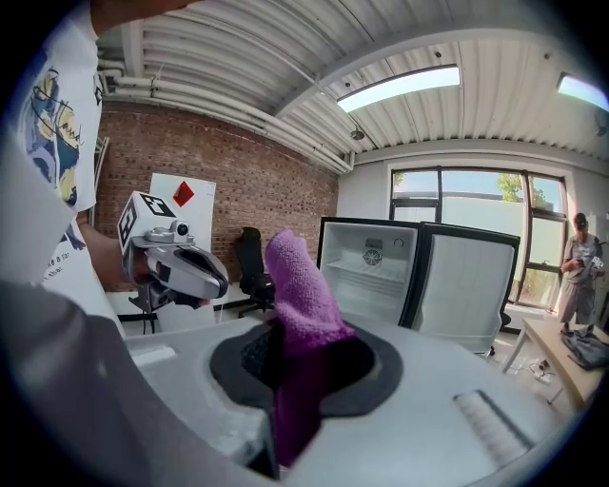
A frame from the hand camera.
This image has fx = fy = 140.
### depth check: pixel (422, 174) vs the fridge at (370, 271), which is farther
pixel (422, 174)

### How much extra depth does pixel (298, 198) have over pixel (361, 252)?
5.4 ft

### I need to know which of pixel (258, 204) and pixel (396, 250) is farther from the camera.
pixel (258, 204)

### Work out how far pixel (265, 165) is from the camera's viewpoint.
6.0 ft

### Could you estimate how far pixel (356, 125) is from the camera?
5.5 ft

